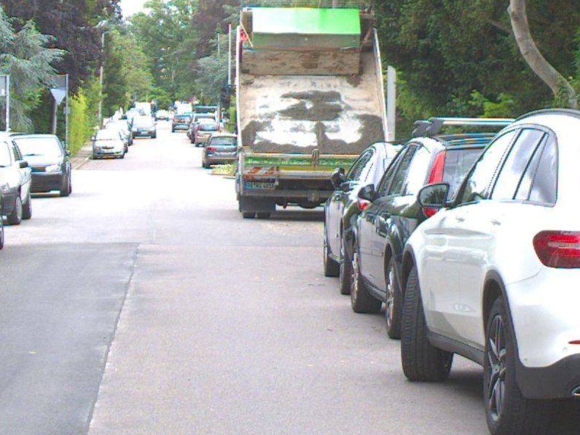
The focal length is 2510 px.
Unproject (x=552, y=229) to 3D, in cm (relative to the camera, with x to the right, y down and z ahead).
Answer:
(125, 6, 1201)

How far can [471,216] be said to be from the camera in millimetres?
14451

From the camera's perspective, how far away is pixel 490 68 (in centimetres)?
4879

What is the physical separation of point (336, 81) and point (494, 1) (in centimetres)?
341

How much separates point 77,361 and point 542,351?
528cm

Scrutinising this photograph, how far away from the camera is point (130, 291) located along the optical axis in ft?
76.7

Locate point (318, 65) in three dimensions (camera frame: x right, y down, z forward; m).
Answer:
(0.50, -2.61, 43.57)

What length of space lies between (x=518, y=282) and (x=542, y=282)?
0.98 feet

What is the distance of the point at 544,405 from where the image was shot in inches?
470

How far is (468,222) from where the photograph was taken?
1422 cm

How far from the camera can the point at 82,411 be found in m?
13.6

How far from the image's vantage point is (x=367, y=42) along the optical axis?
142 ft

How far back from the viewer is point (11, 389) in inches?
586

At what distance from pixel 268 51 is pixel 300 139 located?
2334 mm

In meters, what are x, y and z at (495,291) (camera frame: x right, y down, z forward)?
(1.07, 0.38, 13.12)

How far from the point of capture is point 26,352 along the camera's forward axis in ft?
56.1
